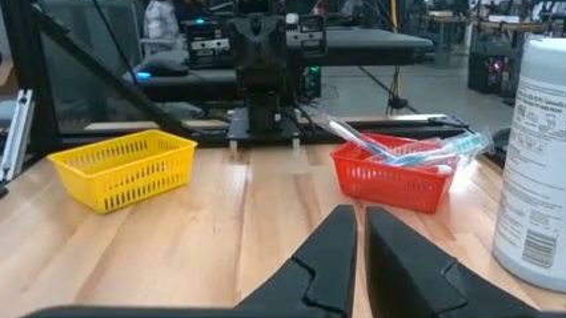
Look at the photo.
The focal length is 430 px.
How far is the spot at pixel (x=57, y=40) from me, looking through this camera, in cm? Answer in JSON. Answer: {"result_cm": 69.0}
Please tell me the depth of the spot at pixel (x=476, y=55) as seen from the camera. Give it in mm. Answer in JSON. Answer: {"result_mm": 5106}
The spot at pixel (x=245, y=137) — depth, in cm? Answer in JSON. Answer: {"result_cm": 74.1}
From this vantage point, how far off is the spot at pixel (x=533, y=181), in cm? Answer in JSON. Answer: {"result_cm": 35.1}
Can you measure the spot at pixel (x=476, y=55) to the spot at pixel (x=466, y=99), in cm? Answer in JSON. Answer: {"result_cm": 87.0}
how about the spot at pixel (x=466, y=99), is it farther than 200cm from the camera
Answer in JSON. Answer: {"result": true}
